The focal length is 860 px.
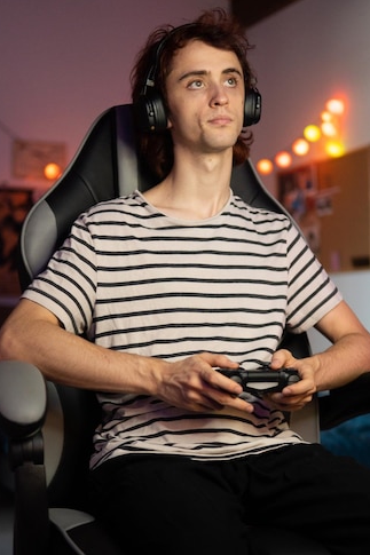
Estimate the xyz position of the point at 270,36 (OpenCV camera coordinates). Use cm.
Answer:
(55, -154, 555)

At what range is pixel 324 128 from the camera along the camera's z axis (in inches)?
191

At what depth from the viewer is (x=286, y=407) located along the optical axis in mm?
1398

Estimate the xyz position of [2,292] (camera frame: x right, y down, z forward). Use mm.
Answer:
(-1123, 92, 5332)

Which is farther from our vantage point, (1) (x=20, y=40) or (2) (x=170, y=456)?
(1) (x=20, y=40)

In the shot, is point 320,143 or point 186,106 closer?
point 186,106

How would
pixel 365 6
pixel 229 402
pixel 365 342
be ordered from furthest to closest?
pixel 365 6 → pixel 365 342 → pixel 229 402

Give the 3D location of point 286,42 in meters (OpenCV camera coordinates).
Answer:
(0.63, -1.46, 5.38)

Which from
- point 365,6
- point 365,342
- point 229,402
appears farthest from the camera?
point 365,6

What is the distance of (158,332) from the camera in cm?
144

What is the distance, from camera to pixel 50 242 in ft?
5.04

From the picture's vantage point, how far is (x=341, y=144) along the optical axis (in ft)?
15.7

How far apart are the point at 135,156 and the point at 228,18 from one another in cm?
35

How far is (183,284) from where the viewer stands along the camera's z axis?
148 cm

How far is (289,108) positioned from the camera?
17.4 ft

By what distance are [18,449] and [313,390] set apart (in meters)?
0.49

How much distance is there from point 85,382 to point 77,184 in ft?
1.41

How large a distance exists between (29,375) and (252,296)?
0.51 metres

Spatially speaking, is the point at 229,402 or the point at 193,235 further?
the point at 193,235

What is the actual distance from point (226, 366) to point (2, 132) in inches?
174

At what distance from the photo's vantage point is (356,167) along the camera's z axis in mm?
4606

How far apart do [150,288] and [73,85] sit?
4348 millimetres

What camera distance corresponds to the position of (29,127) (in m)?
5.46
